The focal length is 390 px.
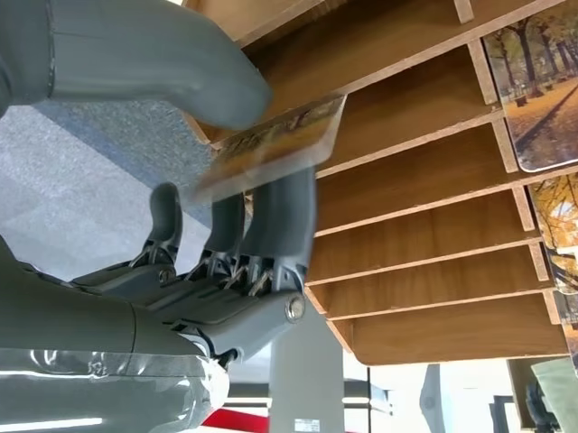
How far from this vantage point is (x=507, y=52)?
0.349 feet

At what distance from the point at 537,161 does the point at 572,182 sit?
1.50 inches

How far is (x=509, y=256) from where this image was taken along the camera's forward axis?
150mm

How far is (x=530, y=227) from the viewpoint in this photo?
0.129 meters

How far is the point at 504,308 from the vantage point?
16.7cm

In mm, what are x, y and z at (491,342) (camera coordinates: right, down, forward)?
(87, 54, 163)

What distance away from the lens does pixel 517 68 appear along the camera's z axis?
0.105 m

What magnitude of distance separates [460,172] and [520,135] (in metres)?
0.029

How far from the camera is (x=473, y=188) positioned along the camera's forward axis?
0.413 feet

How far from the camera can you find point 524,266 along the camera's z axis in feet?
0.477

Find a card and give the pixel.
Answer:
[275, 149]

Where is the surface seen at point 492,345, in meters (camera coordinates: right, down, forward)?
(0.087, 0.055, 0.163)

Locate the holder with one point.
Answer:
[420, 172]

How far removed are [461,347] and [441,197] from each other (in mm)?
78

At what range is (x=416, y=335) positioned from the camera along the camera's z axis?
181 millimetres
